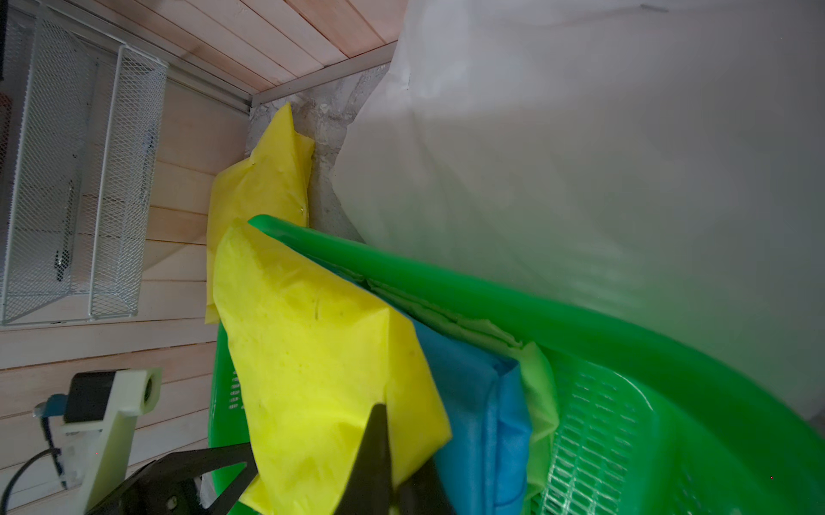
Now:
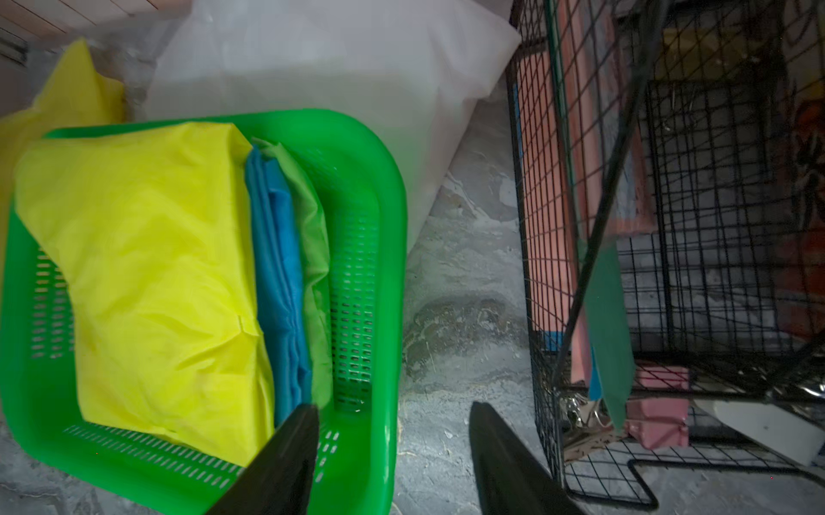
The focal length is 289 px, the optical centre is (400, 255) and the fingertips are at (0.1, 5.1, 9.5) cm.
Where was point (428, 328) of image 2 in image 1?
out of view
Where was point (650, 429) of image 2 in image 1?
out of view
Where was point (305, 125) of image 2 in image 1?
[582, 320]
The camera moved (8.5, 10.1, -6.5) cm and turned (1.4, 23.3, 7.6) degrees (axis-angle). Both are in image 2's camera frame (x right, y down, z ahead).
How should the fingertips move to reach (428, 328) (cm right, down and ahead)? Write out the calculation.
Match in image 1: out of view, so can't triangulate
Depth ≈ 26.6 cm
Right of the camera ≈ 2.6 cm
Down from the camera ≈ 6.3 cm
From the fingertips = (right, down, depth) - fingertips = (2.6, 6.3, 26.6) - (0.1, 5.1, 9.5) = (2.5, 1.2, 17.1) cm
Would closing now pinch that exact spot? no
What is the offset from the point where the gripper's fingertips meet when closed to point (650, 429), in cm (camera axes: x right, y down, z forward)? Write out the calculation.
Match in image 1: out of view, so can't triangulate
Depth ≈ 19.8 cm
Right of the camera ≈ 17.2 cm
Down from the camera ≈ 11.2 cm
From the fingertips = (right, down, depth) - fingertips = (17.2, 11.2, 19.8) - (0.1, 5.1, 9.5) = (17.1, 6.1, 10.3) cm
Would closing now pinch that exact spot? no
